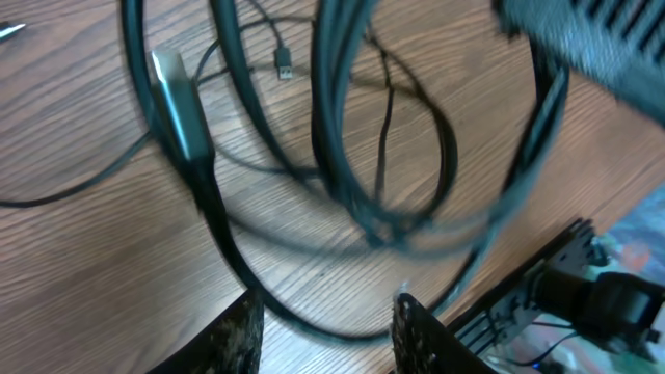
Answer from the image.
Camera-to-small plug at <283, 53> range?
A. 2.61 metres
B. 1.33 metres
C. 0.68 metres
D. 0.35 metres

D

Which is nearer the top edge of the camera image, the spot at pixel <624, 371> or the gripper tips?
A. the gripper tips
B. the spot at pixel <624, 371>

A

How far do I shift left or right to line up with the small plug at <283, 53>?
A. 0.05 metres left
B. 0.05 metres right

A

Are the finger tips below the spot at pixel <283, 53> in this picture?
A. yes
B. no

A

